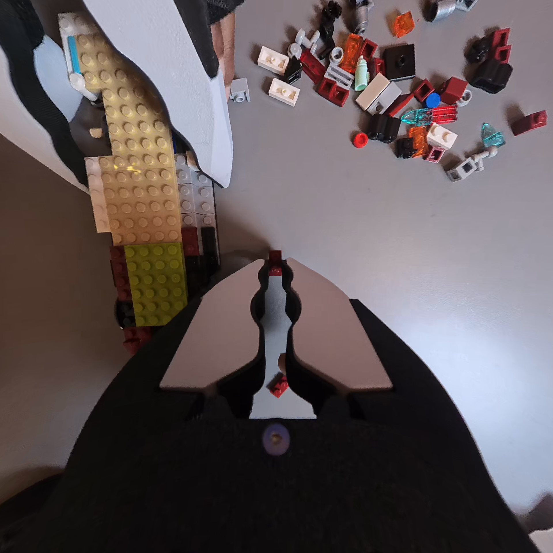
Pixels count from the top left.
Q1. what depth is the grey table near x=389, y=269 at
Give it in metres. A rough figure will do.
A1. Approximately 0.15 meters.

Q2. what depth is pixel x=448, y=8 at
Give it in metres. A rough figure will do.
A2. Approximately 0.12 meters.

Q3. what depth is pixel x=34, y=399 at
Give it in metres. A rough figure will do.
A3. Approximately 0.17 meters.

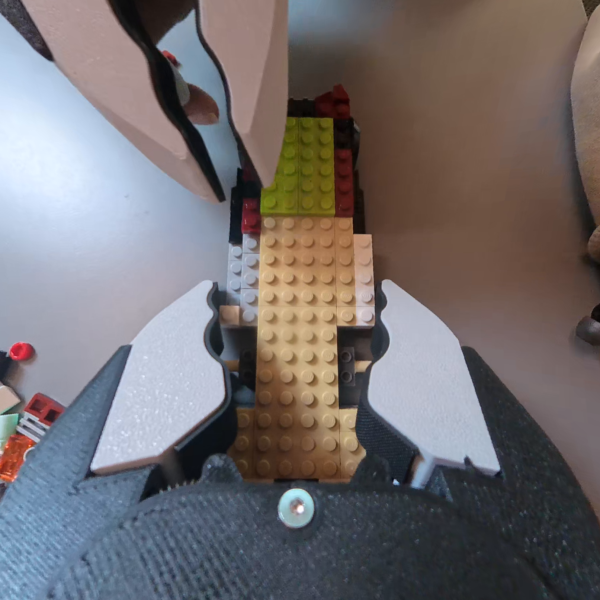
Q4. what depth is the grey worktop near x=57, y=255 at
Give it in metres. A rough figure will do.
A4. Approximately 0.15 meters.

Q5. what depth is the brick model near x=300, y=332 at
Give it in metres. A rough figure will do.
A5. Approximately 0.12 meters.

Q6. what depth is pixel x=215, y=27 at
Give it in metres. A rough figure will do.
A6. Approximately 0.08 meters.

